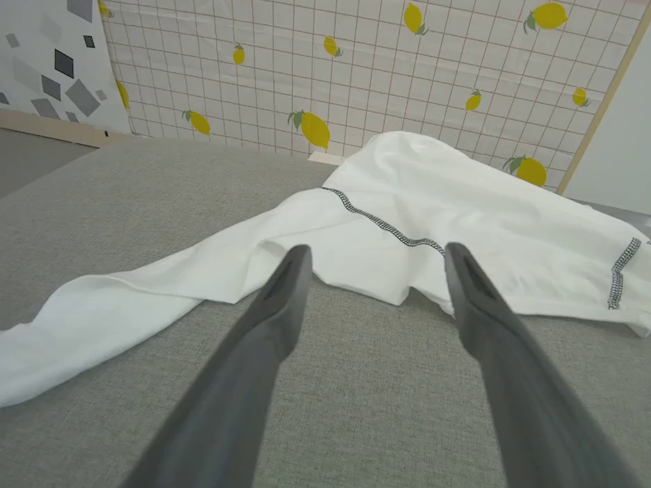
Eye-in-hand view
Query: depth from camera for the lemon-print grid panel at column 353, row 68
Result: 80.5 cm
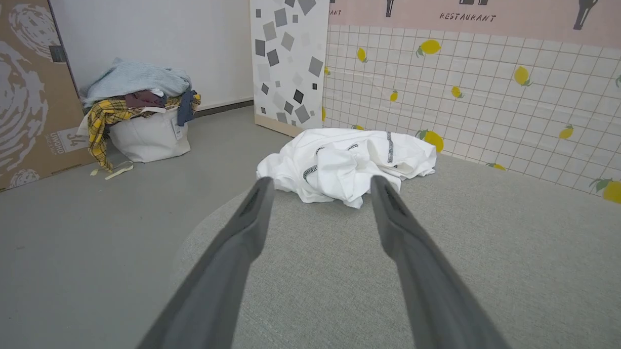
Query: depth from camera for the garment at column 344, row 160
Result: 35.0 cm
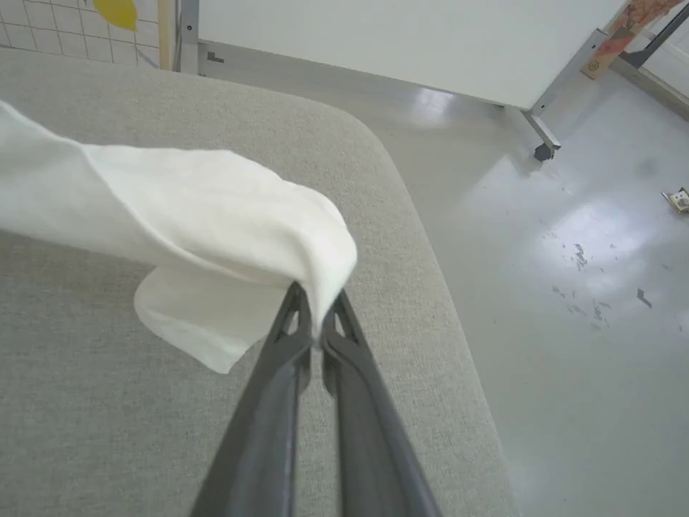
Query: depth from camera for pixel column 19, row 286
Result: 15.7 cm
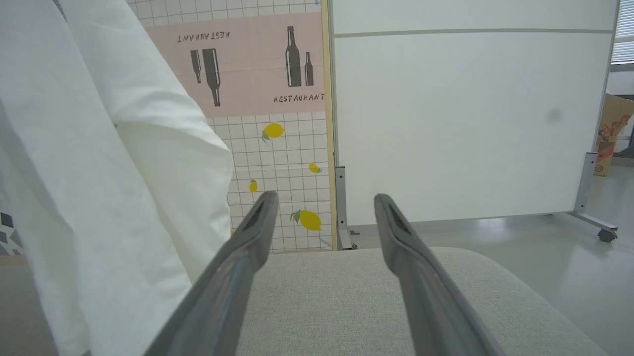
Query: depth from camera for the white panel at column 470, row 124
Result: 99.4 cm
